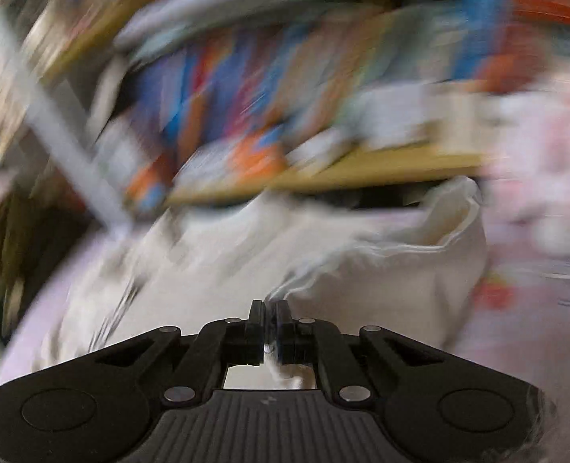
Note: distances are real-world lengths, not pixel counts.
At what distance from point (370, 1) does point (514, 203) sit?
9.97 inches

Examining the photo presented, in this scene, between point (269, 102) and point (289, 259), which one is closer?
point (289, 259)

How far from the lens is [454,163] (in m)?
0.263

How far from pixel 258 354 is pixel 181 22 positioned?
13.62 inches

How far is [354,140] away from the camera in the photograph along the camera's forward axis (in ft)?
1.132

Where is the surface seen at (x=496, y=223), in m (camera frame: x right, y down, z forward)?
(0.206, -0.008, 0.237)

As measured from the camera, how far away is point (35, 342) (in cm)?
36.0

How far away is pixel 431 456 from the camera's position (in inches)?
1.40

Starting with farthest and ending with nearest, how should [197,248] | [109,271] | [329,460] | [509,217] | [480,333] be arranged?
1. [109,271]
2. [197,248]
3. [509,217]
4. [480,333]
5. [329,460]

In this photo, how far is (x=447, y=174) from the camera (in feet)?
0.871

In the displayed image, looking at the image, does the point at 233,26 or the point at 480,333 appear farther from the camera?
the point at 233,26

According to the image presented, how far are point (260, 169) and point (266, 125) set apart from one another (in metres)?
0.066

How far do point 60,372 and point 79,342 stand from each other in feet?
1.236

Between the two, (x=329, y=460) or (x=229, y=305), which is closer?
(x=329, y=460)

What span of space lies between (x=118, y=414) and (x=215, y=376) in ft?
0.090

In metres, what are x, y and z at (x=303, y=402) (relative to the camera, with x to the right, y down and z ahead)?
(0.004, 0.035, 0.054)

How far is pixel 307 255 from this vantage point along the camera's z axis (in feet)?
0.967

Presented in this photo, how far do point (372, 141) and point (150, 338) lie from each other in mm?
324

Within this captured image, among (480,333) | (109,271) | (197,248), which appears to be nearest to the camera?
(480,333)

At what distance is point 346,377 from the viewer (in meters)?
0.063

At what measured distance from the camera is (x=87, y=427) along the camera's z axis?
3.7 cm

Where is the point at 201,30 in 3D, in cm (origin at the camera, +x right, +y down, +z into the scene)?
(-10.2, -25.7, 30.8)

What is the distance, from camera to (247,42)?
0.307m
